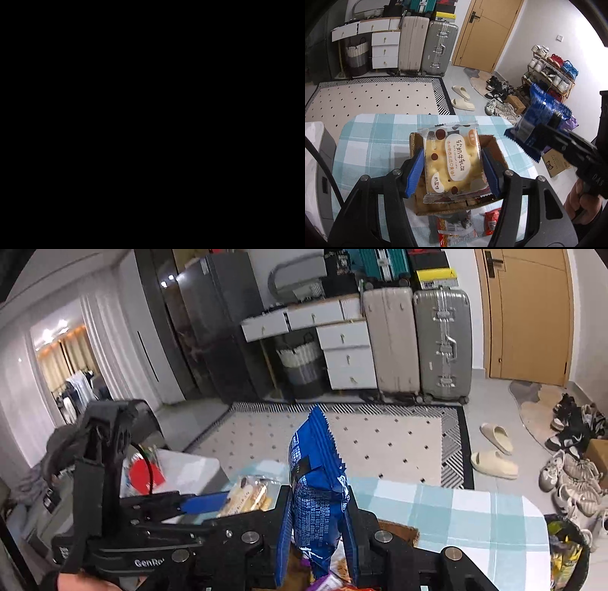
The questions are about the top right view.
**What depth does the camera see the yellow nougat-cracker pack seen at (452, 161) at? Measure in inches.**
Looks like 4.6 inches.

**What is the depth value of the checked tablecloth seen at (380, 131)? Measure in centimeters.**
32.0 centimeters, roughly.

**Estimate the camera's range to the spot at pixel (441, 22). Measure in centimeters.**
It's about 97.9 centimeters away.

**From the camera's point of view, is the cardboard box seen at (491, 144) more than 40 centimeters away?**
nope

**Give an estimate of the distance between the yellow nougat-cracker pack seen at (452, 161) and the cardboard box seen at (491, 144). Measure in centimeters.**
20.8 centimeters or so.

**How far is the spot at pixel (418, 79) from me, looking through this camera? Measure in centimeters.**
142.2 centimeters from the camera.

